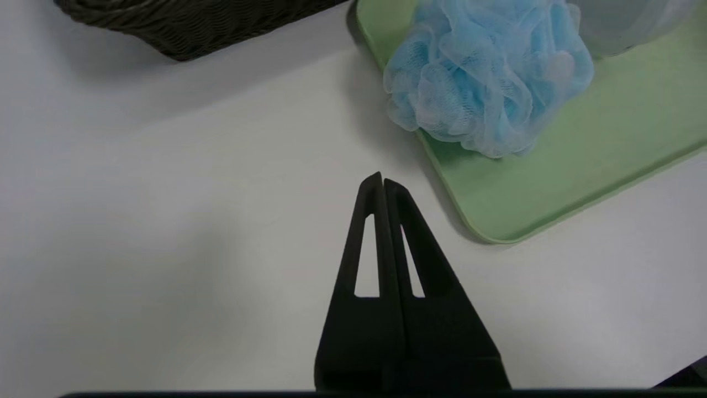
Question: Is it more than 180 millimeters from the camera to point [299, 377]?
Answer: Yes.

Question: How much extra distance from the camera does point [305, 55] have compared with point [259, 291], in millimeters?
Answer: 55 millimeters.

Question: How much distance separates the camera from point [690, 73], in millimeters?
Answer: 337 millimeters.

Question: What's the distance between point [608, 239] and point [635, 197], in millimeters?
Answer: 48 millimeters.

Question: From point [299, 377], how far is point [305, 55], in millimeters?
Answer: 272 millimeters.

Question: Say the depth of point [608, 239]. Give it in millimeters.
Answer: 295 millimeters.

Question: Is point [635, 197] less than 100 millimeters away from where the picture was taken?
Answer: No.

